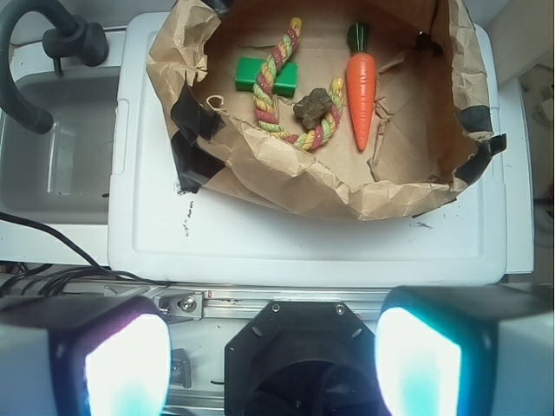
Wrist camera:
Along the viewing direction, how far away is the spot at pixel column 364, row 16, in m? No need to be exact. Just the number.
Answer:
0.31
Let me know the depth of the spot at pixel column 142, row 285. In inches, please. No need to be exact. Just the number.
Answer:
13
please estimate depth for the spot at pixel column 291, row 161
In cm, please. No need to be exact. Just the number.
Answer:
21
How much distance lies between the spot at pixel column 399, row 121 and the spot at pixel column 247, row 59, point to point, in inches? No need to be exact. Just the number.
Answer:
7
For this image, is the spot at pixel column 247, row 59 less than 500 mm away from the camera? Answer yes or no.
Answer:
Yes.
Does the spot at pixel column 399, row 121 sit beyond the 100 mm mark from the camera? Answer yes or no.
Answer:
Yes.
